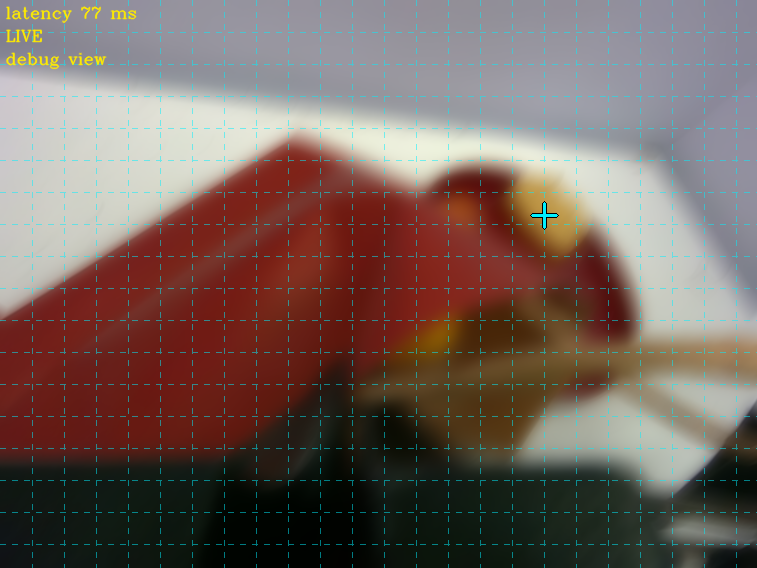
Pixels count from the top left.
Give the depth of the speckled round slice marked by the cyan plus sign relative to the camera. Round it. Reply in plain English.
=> The scene depth at the speckled round slice marked by the cyan plus sign is 57 centimeters.
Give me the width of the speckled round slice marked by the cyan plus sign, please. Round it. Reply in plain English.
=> The span of the speckled round slice marked by the cyan plus sign from edge to edge is 11 centimeters.
